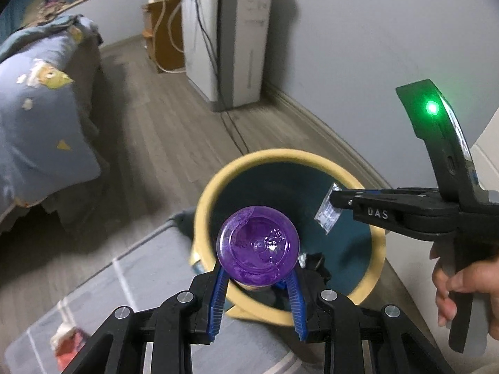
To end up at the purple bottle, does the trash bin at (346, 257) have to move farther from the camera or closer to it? closer
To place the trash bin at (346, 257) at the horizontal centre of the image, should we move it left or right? left
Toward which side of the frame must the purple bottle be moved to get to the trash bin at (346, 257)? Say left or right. right
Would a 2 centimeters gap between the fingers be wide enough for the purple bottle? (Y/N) N
